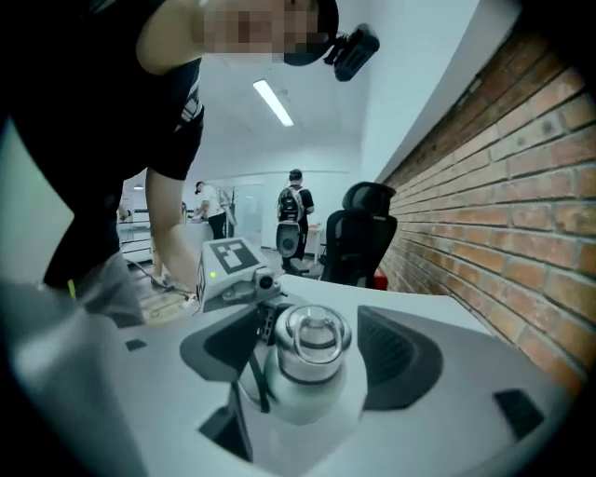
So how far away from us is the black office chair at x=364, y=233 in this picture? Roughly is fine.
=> 0.7 m.
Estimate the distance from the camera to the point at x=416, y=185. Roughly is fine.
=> 0.7 m.
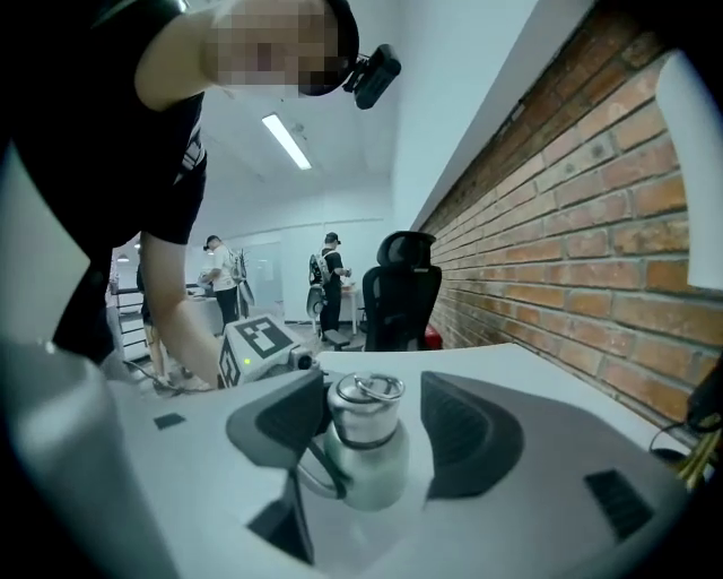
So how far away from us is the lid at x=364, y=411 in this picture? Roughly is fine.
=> 0.1 m.
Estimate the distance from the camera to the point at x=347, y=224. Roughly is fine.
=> 3.1 m.
